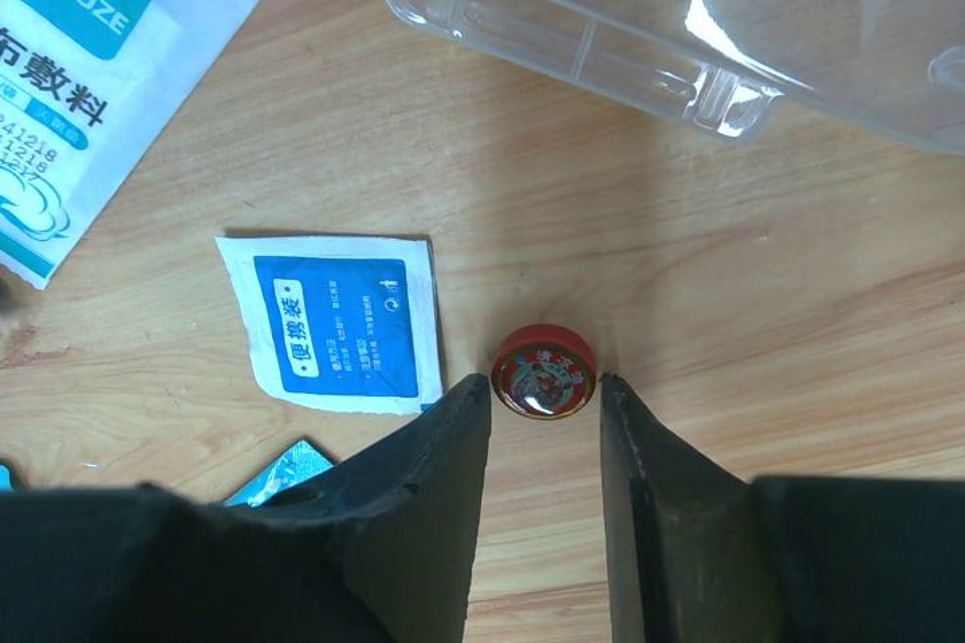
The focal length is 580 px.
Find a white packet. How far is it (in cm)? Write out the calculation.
Position in the image: (335, 298)
Opposite edges: (245, 326), (436, 326)
Apparent size = 436 − 245 = 191 px
Real size ≈ 4.9 cm
Distance = focal length × real size ÷ apparent size = 580 × 4.9 ÷ 191 = 14.9 cm
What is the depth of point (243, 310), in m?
0.143
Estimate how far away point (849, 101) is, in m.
0.111
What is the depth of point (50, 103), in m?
0.115
